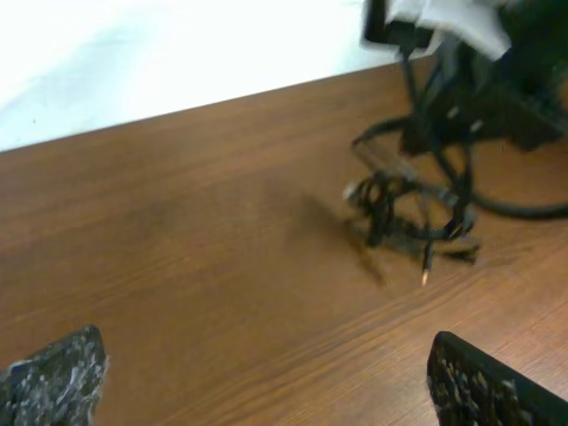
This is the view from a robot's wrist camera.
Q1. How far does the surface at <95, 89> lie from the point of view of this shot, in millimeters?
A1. 482

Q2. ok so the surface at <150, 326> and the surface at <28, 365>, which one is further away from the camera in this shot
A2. surface at <150, 326>

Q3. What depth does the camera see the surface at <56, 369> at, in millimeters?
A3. 71

